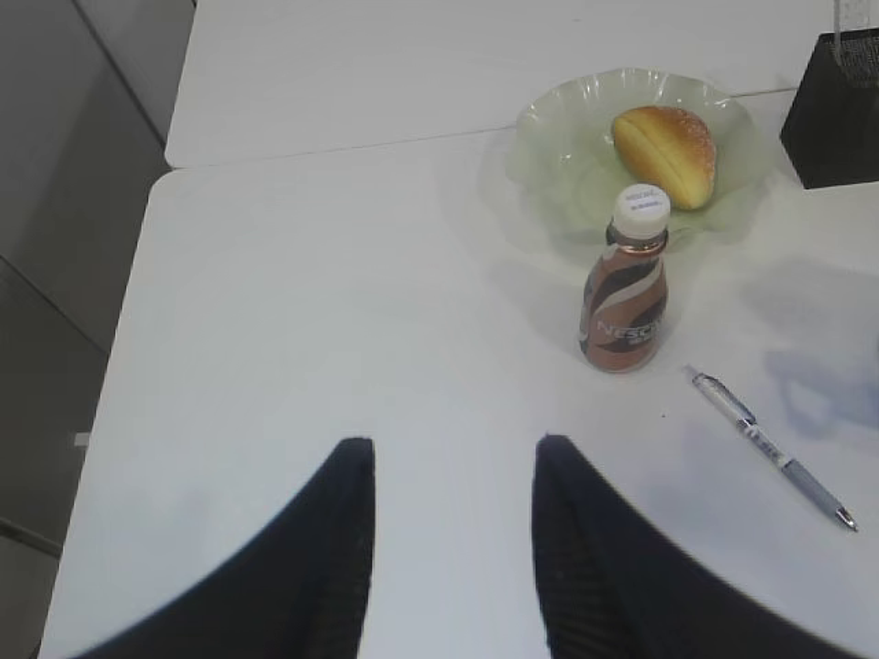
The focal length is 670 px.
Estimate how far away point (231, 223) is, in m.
0.66
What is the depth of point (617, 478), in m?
0.47
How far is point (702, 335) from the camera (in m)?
0.53
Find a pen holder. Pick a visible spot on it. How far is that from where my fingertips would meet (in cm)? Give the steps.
Where the fingertips would meet: at (453, 485), depth ~ 12.0 cm
Pen holder: at (838, 110), depth ~ 53.7 cm
Forward = object depth - fingertip depth = 53.7 - 12.0 = 41.7 cm
Right of the fingertips ~ 31.1 cm
Down from the fingertips ~ -18.7 cm
Straight-line distance = sqrt(forward**2 + right**2 + down**2) = sqrt(41.7**2 + 31.1**2 + (-18.7)**2) = 55.3 cm
